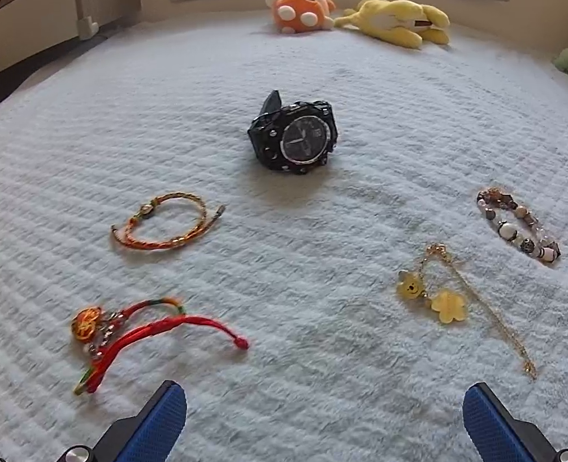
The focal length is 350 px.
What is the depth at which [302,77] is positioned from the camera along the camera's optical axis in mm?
422

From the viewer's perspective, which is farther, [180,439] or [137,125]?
[137,125]

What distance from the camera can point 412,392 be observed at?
0.432 ft

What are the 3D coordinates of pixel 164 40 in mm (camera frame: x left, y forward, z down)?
(284, 683, -447)

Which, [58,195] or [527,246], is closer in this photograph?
[527,246]

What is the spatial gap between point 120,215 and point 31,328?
0.100 metres

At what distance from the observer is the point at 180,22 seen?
2.841 ft

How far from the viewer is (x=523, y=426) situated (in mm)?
66

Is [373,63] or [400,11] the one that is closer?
[373,63]

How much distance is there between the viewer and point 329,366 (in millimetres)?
145

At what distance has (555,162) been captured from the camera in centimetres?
30.0

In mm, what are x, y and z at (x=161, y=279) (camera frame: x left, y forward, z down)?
(69, 185, 25)

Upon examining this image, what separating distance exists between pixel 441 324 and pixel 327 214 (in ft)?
0.322

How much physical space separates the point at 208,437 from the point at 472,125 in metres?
0.385

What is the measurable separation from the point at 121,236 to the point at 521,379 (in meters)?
0.250

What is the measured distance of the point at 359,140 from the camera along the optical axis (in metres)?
0.293

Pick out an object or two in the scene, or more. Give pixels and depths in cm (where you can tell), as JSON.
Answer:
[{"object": "beaded bracelet", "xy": [518, 224]}, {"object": "black watch", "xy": [293, 135], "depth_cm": 24.6}, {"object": "red cord bracelet", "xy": [127, 340]}, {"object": "orange braided bracelet", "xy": [164, 229]}]

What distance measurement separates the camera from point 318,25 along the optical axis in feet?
2.173
